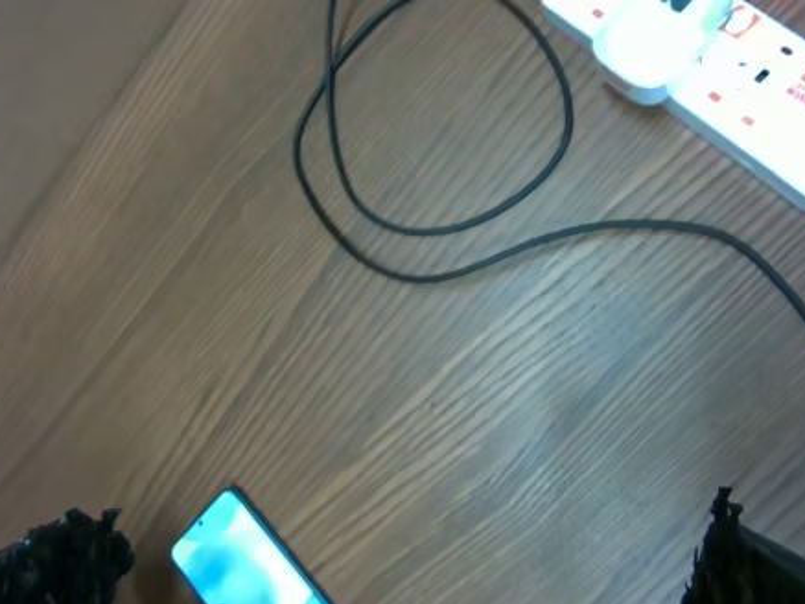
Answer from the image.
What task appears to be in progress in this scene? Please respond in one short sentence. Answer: The gripper may be about to handle some electronic items on a table, but the exact task is unclear.
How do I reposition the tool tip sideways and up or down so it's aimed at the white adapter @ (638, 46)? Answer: Right: 0.121 m, up: 0.077 m
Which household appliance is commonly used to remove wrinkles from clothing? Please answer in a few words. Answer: A clothes iron.
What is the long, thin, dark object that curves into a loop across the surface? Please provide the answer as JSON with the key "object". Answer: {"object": "black cable"}
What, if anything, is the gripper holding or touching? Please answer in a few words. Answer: Nothing, as far as is visible.
